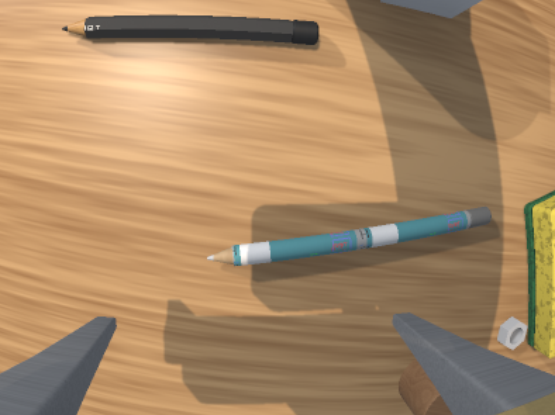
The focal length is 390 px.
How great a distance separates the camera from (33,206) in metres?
0.156

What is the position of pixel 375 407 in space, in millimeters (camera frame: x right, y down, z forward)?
(57, 112, 194)

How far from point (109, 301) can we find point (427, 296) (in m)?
0.156

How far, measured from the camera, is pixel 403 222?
0.566 feet

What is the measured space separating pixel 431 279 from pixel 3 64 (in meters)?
0.237

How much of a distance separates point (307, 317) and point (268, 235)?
0.147 feet

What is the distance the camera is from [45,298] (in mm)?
163

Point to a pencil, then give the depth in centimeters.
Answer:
(197, 28), 14.5 centimeters

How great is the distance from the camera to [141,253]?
0.543 feet

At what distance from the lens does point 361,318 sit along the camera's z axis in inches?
7.23

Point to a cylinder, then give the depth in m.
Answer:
(424,400), 0.164 m

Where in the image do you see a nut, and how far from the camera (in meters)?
(516, 336), 0.196 meters

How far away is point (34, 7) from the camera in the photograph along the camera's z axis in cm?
14.1

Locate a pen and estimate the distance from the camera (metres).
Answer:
(351, 238), 0.167 metres

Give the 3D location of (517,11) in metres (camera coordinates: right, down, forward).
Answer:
(0.141, -0.103, 0.172)

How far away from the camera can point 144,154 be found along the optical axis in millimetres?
159

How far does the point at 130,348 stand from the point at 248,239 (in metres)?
0.080

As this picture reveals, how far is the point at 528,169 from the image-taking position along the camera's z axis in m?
0.185
